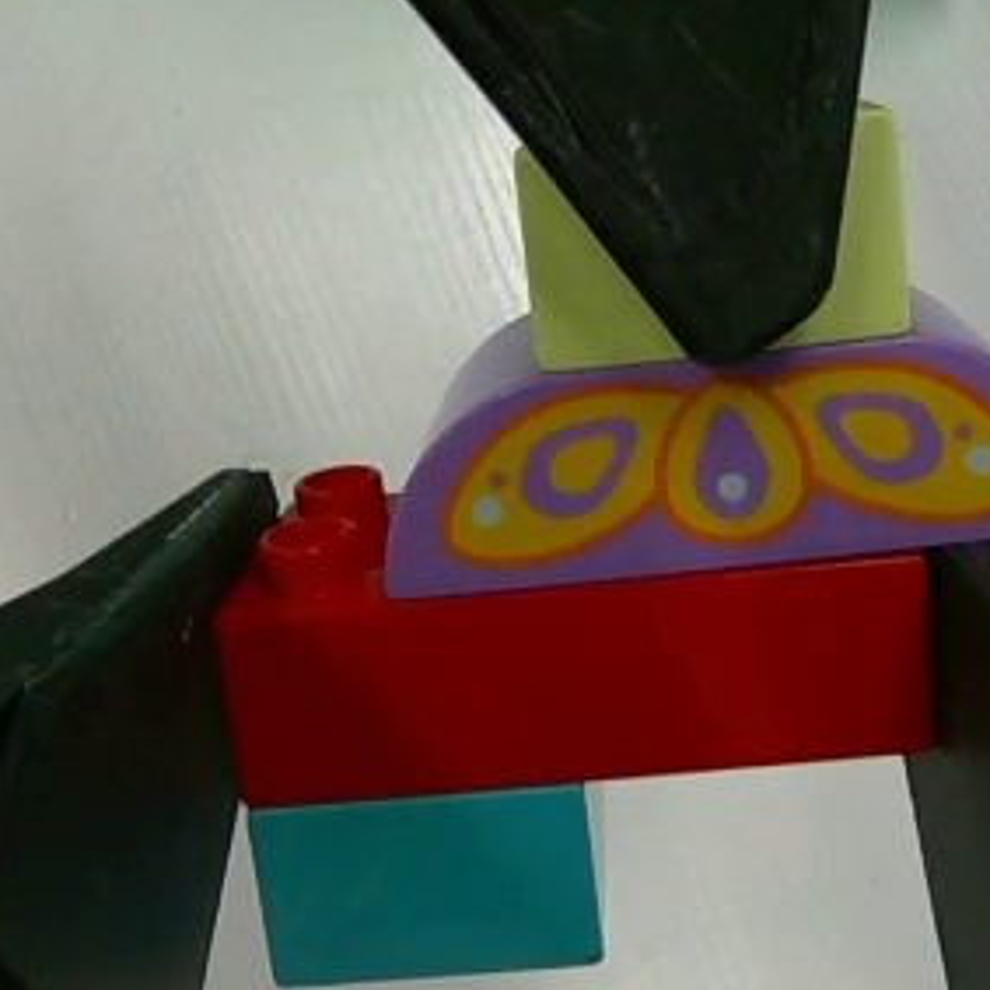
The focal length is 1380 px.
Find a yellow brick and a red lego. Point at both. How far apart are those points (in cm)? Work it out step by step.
Yellow brick: at (589, 316), depth ≈ 11.9 cm
Red lego: at (362, 694), depth ≈ 12.2 cm
Difference across the image ≈ 3.9 cm
Depth difference = 12.2 - 11.9 = 0.3 cm
Total distance = √(difference across the image² + depth difference²) = √(3.9² + 0.3²) = 3.9 cm
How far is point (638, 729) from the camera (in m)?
0.122
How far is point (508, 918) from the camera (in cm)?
12.9
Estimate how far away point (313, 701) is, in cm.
12.2
